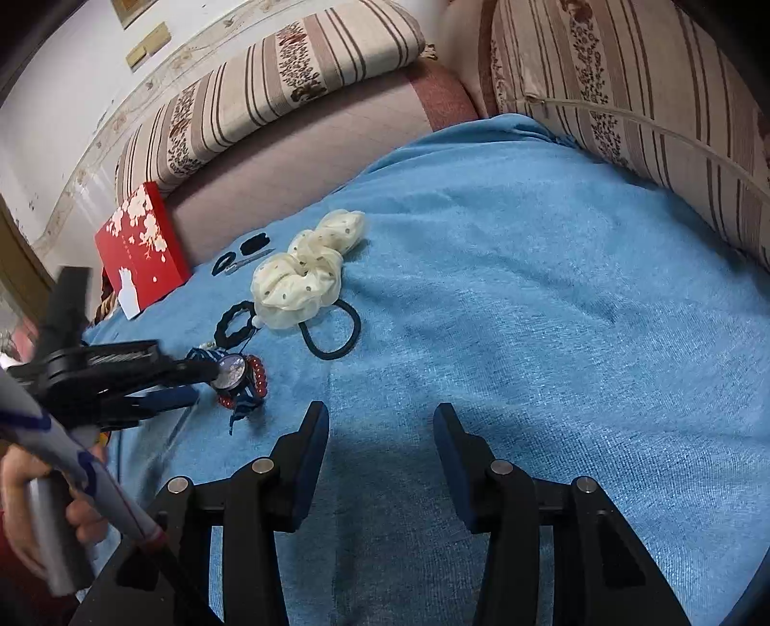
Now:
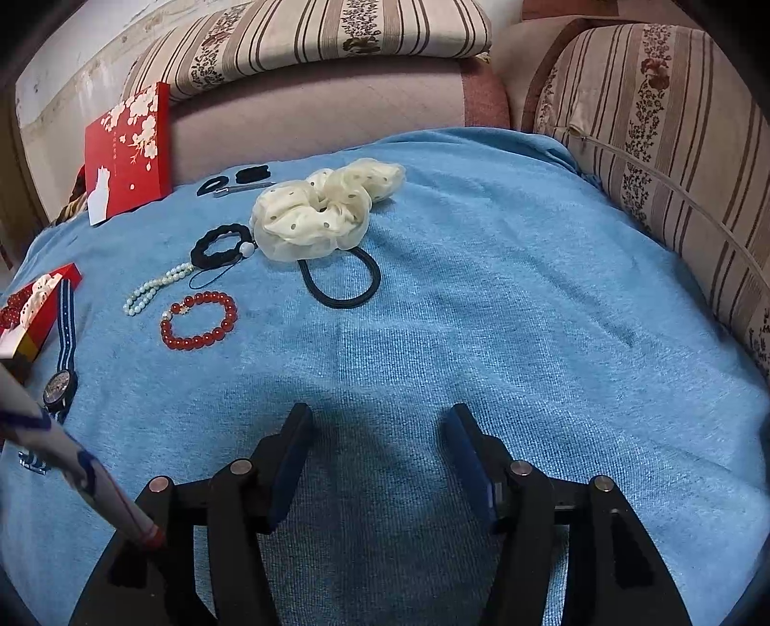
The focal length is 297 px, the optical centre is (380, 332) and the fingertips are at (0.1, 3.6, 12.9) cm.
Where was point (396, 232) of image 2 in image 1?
[367, 277]
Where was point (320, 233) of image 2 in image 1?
[307, 296]
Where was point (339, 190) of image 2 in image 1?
[308, 257]
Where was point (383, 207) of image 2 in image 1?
[359, 251]
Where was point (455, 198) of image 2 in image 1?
[426, 217]
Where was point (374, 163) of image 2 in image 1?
[339, 215]
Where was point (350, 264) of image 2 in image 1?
[337, 317]
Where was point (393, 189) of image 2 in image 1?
[359, 235]
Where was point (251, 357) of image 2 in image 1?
[272, 414]
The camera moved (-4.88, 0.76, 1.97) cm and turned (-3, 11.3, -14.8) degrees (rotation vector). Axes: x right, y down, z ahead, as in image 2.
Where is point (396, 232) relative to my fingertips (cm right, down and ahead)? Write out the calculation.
In image 1: (367, 277)
Lens distortion: small
Corrected for the turn = (367, 277) rotated by (3, -11.3, 14.8) degrees = (324, 250)
Shift in x = 324 − 396 = -72 px
Pixels from centre = 324 − 380 = -56 px
Depth = (focal length × move right − pixels from centre × move ahead) / shift = (297 × (-4.88) − (-56) × 1.97) / (-72) = (-1449.36 − (-110.32)) / (-72) = -1339.04 / (-72) = 18.6 cm
Right of the camera ≈ 1.0 cm
Down from the camera ≈ -6.5 cm
Offset = (right, down, depth) − fingertips = (1.0, -6.5, 18.6) − (0.1, 3.6, 12.9) = (0.9, -10.1, 5.7) cm
Would the fingertips close on that exact spot? no
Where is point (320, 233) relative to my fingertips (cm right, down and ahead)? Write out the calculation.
In image 1: (307, 296)
Lens distortion: small
Corrected for the turn = (307, 296) rotated by (3, -11.3, 14.8) degrees = (256, 250)
Shift in x = 256 − 320 = -64 px
Pixels from centre = 256 − 380 = -124 px
Depth = (focal length × move right − pixels from centre × move ahead) / shift = (297 × (-4.88) − (-124) × 1.97) / (-64) = (-1449.36 − (-244.28)) / (-64) = -1205.08 / (-64) = 18.8 cm
Right of the camera ≈ -4.0 cm
Down from the camera ≈ -6.7 cm
Offset = (right, down, depth) − fingertips = (-4.0, -6.7, 18.8) − (0.1, 3.6, 12.9) = (-4.1, -10.3, 5.9) cm
Would the fingertips close on that exact spot? no
